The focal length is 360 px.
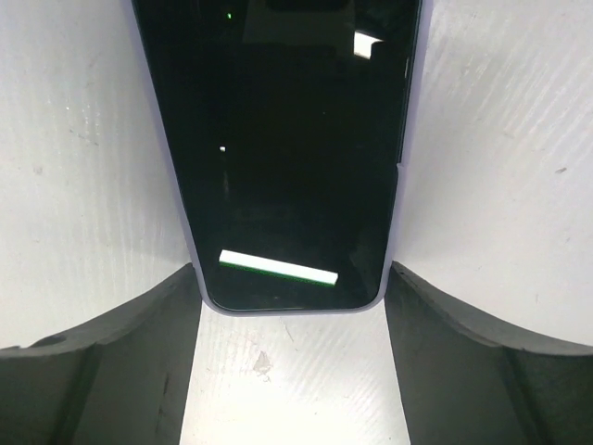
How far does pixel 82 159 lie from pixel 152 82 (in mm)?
43

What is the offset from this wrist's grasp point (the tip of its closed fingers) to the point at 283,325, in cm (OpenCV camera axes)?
(-0.5, 3.0, 2.4)

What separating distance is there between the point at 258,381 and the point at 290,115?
6.06 inches

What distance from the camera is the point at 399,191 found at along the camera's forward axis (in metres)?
0.125

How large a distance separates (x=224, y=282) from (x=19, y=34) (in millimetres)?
99

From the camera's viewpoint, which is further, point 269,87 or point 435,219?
point 435,219

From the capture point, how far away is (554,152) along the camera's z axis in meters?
0.122

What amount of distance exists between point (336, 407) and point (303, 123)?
18.0 centimetres

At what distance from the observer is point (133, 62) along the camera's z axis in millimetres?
104

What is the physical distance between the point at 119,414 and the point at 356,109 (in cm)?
9.7

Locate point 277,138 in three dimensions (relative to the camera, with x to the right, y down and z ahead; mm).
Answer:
(-6, -27, 111)

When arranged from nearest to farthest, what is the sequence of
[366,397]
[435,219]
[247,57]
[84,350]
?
[84,350] → [247,57] → [435,219] → [366,397]

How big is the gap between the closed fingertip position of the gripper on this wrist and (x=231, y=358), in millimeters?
72

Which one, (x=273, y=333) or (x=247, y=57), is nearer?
(x=247, y=57)

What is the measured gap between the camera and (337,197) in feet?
0.403

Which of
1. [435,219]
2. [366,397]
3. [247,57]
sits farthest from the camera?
[366,397]

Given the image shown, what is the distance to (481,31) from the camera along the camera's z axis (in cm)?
10.0

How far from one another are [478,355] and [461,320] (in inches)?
0.65

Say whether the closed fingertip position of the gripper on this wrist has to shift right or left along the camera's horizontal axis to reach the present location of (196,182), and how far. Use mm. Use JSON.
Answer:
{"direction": "left", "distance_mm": 31}

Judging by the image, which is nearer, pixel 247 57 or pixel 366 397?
pixel 247 57

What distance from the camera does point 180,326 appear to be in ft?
0.376

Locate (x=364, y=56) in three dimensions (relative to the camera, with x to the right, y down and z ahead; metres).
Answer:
(0.018, -0.046, 0.097)

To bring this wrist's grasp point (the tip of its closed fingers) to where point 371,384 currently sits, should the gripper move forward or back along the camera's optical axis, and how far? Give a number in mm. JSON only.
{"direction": "forward", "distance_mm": 54}

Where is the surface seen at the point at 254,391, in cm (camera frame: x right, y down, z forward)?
(-2.5, 9.5, 20.7)

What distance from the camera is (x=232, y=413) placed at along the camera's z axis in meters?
0.222

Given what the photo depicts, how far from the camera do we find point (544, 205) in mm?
134

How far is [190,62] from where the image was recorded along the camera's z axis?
0.315ft
